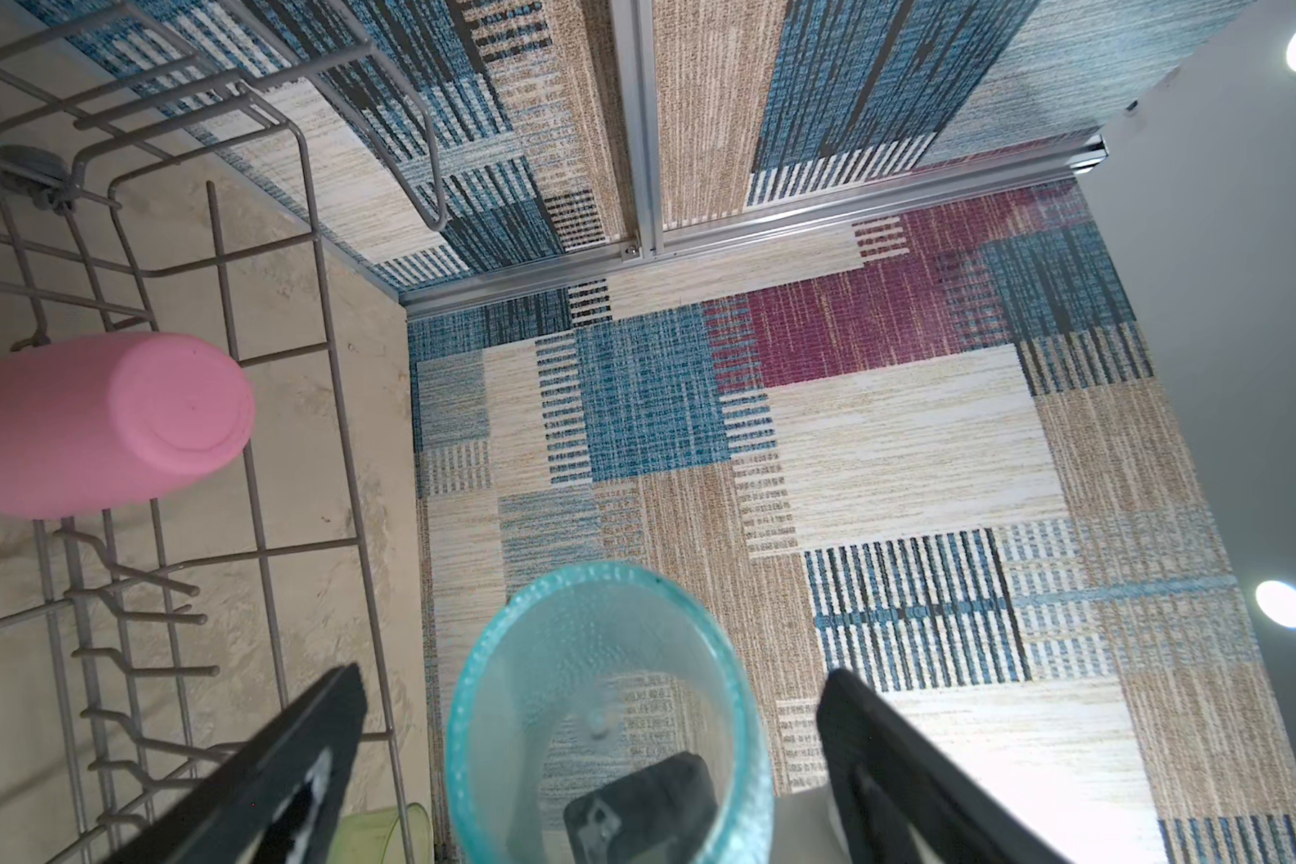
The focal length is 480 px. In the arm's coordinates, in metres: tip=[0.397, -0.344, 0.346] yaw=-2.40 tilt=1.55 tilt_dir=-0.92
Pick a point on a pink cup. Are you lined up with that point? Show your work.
Pink cup: at (106, 418)
Spot straight below the gripper: (486, 713)
Offset right in the image ≈ -0.038 m
Offset up in the image ≈ 0.108 m
Image right, in the arm's axes = (cos(yaw), sin(yaw)) = (cos(-2.40), sin(-2.40)) = (-0.737, -0.675)
Image up, in the arm's axes = (-sin(yaw), cos(yaw)) = (0.675, -0.737)
Move = offset right × image right + offset up × image up = -0.038 × (-0.737, -0.675) + 0.108 × (0.675, -0.737) = (0.101, -0.054) m
Target = tip + move = (0.397, -0.344) + (0.101, -0.054) = (0.498, -0.398) m
Length of the move = √(0.101² + (-0.054)²) = 0.115 m
Lined up (within 0.02 m)? 0.115 ≥ 0.02, so no
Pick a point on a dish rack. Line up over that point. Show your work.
Dish rack: at (44, 178)
Spot straight below the gripper: (486, 713)
Offset right in the image ≈ -0.126 m
Offset up in the image ≈ 0.237 m
Image right, in the arm's axes = (cos(yaw), sin(yaw)) = (cos(-2.40), sin(-2.40)) = (-0.737, -0.675)
Image up, in the arm's axes = (-sin(yaw), cos(yaw)) = (0.675, -0.737)
Move = offset right × image right + offset up × image up = -0.126 × (-0.737, -0.675) + 0.237 × (0.675, -0.737) = (0.253, -0.090) m
Target = tip + move = (0.397, -0.344) + (0.253, -0.090) = (0.650, -0.434) m
Length of the move = √(0.253² + (-0.090)²) = 0.269 m
Lined up already (within 0.02 m)? 0.269 ≥ 0.02, so no
